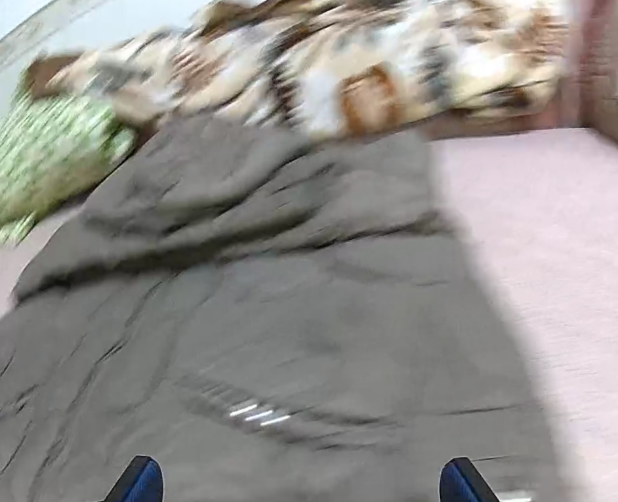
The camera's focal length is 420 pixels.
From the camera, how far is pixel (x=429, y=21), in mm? 638 mm.
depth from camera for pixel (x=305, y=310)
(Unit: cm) Maybe 26.2 cm.
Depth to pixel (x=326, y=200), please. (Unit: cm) Looks like 37.4 cm.
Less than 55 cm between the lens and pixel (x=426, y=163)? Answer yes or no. yes
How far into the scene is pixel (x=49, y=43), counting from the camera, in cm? It's roughly 90.7 cm from the lens.
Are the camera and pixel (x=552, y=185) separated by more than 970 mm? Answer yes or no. no
